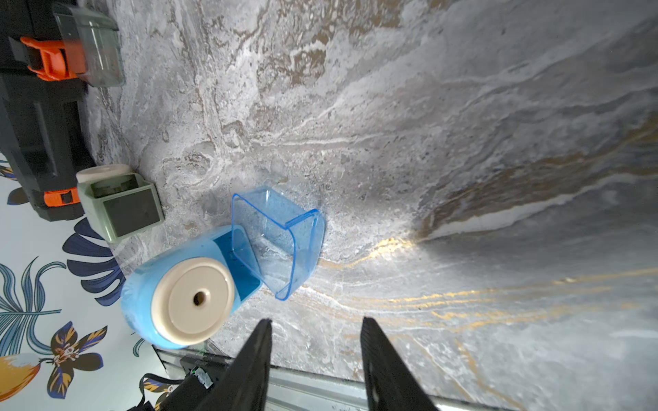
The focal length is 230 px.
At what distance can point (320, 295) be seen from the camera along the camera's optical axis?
0.174m

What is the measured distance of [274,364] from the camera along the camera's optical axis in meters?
0.246

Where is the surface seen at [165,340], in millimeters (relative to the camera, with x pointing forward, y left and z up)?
(148, 99, -84)

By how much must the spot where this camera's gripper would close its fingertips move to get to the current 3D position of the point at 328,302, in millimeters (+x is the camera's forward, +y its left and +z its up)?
(76, -6, -19)

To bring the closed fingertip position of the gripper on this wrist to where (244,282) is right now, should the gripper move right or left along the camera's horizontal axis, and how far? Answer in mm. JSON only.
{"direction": "left", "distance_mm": 60}

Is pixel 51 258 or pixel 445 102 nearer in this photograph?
pixel 445 102

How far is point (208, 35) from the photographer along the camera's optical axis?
16.3 cm

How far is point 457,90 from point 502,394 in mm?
141

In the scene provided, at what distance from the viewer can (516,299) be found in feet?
0.336

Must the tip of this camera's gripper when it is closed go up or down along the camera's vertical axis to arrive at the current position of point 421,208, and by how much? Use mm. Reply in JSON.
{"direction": "up", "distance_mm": 47}

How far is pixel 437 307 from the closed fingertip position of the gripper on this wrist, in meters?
0.070

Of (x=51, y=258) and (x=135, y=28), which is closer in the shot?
(x=135, y=28)

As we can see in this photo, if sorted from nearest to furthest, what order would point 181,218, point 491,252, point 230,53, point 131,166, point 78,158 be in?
point 491,252 → point 230,53 → point 181,218 → point 131,166 → point 78,158

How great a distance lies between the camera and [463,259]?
110mm

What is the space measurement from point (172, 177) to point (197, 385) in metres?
0.288

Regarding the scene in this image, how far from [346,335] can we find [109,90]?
1.239ft

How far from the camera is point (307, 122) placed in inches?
5.41

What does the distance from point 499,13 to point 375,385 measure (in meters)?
0.128

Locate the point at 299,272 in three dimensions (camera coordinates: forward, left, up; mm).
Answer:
(158, 14, -46)

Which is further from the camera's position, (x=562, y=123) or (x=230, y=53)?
(x=230, y=53)

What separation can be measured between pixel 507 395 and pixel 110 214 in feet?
1.132

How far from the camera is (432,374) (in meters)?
0.138

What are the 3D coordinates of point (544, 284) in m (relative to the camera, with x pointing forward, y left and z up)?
(0.095, -0.094, -0.032)

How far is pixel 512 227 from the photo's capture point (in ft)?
0.314

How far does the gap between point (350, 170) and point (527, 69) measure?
7.9 centimetres

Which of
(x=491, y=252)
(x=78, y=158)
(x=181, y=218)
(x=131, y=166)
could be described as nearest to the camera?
(x=491, y=252)

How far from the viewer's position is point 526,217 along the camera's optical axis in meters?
0.092
